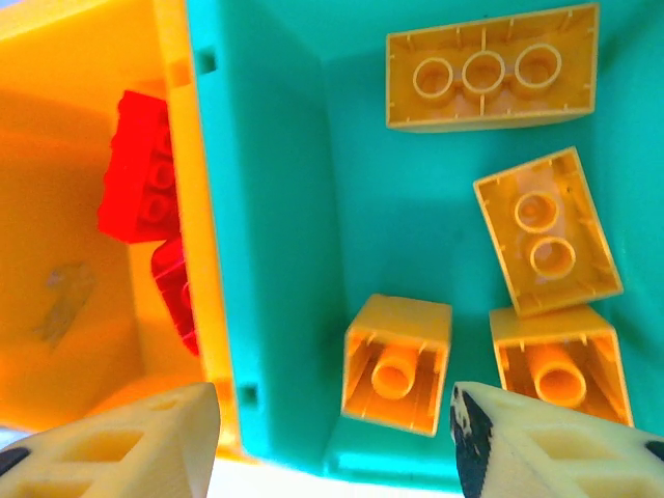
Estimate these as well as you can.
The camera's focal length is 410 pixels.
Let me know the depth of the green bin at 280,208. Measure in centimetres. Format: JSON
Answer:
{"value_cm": 12.5}
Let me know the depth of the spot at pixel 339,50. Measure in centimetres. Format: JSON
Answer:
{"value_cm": 15.8}
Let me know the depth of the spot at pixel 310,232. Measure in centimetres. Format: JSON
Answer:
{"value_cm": 14.6}
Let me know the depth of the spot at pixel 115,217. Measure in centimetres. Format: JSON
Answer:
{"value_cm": 18.2}
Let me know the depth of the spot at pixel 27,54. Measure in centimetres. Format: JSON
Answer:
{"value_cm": 14.0}
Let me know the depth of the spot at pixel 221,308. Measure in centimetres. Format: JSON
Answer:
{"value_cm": 11.4}
